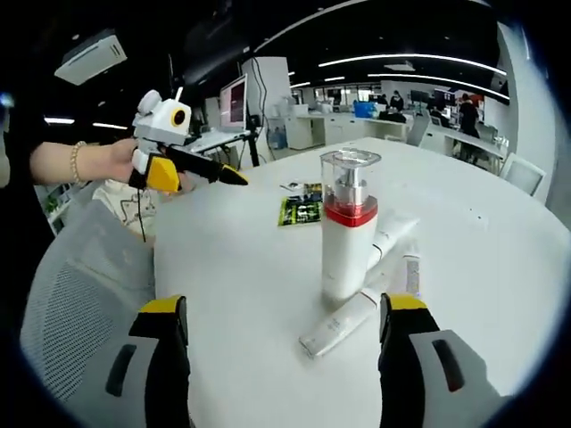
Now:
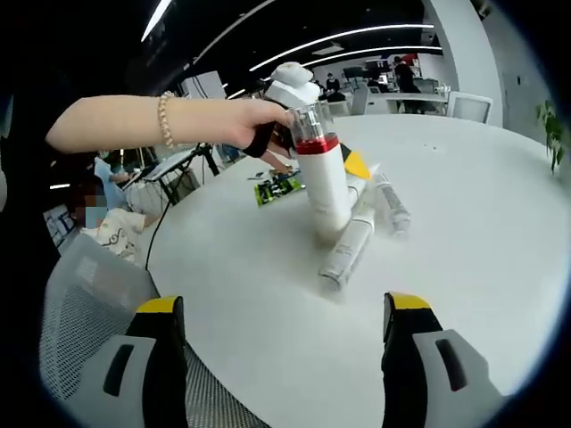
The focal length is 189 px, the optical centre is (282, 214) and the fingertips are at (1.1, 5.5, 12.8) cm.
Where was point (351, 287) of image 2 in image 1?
[326, 361]
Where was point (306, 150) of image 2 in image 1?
[334, 215]
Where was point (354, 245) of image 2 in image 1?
[346, 324]
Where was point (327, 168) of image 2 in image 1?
[351, 242]
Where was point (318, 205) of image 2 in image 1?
[329, 271]
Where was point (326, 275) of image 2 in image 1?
[304, 345]
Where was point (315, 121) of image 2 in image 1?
[356, 183]
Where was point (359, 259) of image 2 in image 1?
[345, 340]
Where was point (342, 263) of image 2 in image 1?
[324, 340]
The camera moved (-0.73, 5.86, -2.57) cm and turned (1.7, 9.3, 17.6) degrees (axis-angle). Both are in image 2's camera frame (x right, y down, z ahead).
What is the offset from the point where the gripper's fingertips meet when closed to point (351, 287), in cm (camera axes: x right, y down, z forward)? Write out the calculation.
Match in image 1: (326, 361)
Lens distortion: too large to triangulate
Depth by eye ~ 17.6 cm
Right of the camera ~ 7.0 cm
Down from the camera ~ 7.5 cm
From the fingertips = (right, down, depth) - fingertips = (7.0, 7.5, 17.6) - (1.1, 5.5, 12.8) = (5.9, 2.0, 4.8) cm
Between the fingers? no
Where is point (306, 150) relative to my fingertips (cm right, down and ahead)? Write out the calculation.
Match in image 1: (334, 215)
Lens distortion: small
Without the rotation = (334, 215) rotated by (-1.7, -9.3, -17.6) degrees = (301, 210)
Disparity in y = 210 - 150 = 60 px
Pixels from centre = 210 - 214 = -4 px
Depth = (focal length * move down - pixels from centre * move ahead) / disparity = (189 * 5.86 - (-4) * (-2.57)) / 60 = (1107.54 - 10.28) / 60 = 1097.26 / 60 = 18.3 cm
Right of the camera ~ 2.4 cm
Down from the camera ~ -6.5 cm
From the fingertips = (right, down, depth) - fingertips = (2.4, -6.5, 18.3) - (1.1, 5.5, 12.8) = (1.3, -12.0, 5.5) cm
Between the fingers? no
